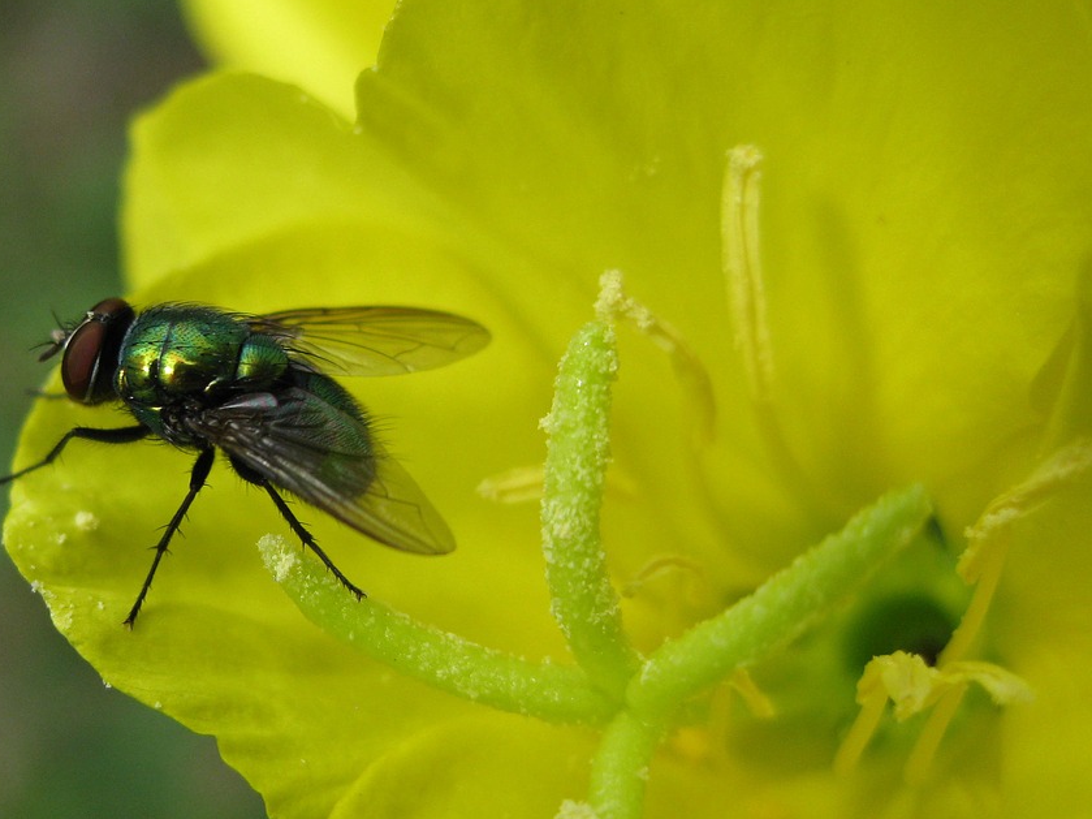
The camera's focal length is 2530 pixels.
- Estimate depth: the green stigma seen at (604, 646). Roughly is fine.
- That's 5 cm.
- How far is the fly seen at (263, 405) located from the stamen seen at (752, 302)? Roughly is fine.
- That's roughly 1 cm.
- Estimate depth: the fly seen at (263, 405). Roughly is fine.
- Close to 6 cm.
